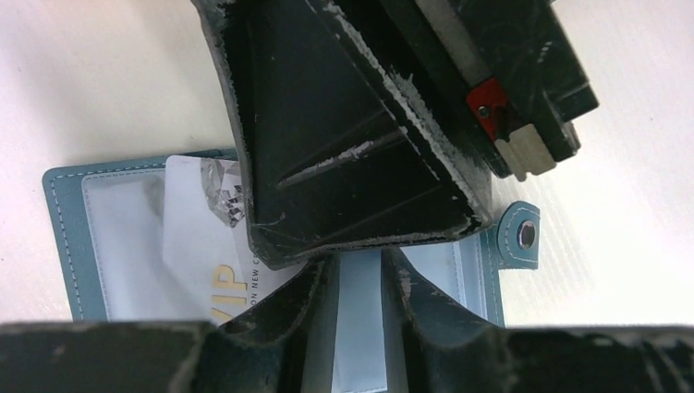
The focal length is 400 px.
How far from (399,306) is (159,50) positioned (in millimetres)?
129

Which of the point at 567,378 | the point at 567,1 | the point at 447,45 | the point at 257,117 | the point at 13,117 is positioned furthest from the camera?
the point at 567,1

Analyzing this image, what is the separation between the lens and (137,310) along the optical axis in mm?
147

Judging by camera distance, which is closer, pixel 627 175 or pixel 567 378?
pixel 567 378

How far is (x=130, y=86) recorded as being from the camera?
14.9 centimetres

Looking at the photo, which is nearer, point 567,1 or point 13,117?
point 13,117

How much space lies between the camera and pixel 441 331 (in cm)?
6.9

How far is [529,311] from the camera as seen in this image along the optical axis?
0.167 meters

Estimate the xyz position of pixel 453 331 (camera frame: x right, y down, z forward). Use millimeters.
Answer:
(18, 23, 68)

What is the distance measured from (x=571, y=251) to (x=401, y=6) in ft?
0.475

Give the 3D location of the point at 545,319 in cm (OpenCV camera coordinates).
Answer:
(8.6, 5.3, 16.8)

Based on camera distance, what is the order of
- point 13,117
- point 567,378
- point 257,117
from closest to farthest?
point 567,378, point 257,117, point 13,117

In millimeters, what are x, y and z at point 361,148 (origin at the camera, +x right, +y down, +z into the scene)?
(3, -10, 81)

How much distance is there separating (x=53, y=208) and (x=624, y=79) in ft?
0.774

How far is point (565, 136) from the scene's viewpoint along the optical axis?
6.7cm

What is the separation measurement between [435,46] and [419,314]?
5.2cm

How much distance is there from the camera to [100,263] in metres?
0.146

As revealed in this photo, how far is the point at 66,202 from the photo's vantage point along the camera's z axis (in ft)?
0.480

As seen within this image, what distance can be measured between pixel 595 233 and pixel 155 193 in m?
0.182

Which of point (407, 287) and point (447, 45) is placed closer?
point (447, 45)

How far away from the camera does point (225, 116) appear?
0.153m

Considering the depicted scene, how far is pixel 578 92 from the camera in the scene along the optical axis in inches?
2.41

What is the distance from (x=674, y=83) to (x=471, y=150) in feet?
0.523
